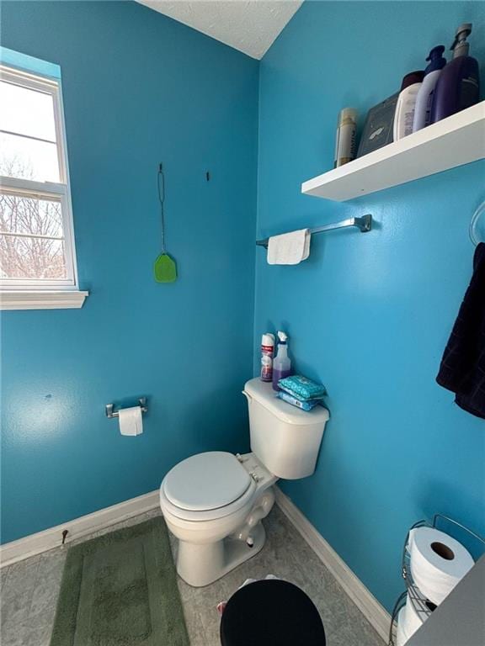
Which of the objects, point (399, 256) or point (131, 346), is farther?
point (131, 346)

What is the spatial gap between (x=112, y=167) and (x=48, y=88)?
1.38 ft

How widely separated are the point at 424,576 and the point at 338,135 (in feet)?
4.33

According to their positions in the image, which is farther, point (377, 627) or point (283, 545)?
point (283, 545)

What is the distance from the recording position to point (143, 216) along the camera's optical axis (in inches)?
52.1

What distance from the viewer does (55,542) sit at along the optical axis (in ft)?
4.43

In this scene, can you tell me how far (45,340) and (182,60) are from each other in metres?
1.47

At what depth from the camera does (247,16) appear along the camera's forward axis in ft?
4.06

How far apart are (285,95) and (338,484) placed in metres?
1.85

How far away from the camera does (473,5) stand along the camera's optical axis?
2.25 ft

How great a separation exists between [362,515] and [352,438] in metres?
0.31

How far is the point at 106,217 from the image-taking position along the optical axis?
125 cm

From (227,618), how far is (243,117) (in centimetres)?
208

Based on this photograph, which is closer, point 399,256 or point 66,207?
point 399,256

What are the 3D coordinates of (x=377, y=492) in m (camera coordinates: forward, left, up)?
(1.03, -0.51, -0.64)

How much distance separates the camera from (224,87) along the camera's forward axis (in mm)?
1418

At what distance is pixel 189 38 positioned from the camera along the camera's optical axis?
131 cm

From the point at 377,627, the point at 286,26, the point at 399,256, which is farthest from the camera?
the point at 286,26

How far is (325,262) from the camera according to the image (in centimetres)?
118

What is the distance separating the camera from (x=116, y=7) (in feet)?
3.81

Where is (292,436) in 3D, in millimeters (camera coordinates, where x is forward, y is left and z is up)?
(1187, -220, -496)

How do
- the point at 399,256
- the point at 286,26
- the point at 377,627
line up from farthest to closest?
the point at 286,26 → the point at 377,627 → the point at 399,256

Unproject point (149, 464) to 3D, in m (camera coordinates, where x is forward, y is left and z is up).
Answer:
(1.54, 0.53, -0.80)
